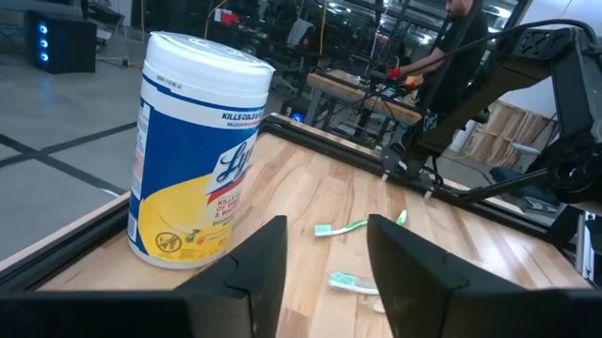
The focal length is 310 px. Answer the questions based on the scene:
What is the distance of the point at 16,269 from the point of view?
247mm

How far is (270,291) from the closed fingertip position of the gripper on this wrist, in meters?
0.040

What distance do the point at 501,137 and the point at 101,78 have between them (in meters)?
5.652

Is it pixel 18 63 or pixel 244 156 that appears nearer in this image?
pixel 244 156

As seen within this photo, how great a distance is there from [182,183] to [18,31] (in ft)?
14.703

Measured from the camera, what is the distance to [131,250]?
32.1cm

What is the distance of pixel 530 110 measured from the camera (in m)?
4.606

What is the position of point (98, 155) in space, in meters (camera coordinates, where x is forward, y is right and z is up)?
(2.052, -1.390, 0.115)

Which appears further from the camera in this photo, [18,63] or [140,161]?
[18,63]

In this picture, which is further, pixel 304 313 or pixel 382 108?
pixel 382 108

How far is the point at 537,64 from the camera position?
40.3cm

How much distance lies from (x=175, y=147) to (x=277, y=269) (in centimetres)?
20.5

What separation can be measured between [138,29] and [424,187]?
5673 mm

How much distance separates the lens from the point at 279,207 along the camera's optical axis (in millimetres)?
490

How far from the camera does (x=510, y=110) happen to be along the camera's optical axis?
4.712 metres

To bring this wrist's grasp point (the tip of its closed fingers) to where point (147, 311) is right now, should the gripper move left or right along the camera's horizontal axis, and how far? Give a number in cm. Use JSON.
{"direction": "left", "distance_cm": 2.8}

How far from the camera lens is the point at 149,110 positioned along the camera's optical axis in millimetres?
250

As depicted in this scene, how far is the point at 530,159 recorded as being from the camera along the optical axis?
2866 millimetres

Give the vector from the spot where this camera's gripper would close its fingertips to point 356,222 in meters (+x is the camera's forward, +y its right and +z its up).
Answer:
(0.408, 0.080, -0.066)

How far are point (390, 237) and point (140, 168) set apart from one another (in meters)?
0.257

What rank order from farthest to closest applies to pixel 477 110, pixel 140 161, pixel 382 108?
pixel 382 108 > pixel 477 110 > pixel 140 161

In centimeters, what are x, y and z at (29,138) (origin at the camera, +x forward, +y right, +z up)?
(198.5, -180.0, 22.3)

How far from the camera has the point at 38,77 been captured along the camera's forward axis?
9.403ft

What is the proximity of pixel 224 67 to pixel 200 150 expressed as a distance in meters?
0.072

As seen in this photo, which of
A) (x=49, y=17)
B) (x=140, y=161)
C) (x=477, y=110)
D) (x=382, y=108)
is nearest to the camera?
(x=140, y=161)

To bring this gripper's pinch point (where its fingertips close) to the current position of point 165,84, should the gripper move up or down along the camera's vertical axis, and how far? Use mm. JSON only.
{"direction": "up", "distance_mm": 87}

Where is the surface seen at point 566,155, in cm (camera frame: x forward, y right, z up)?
(30.1, 26.3, 1.7)
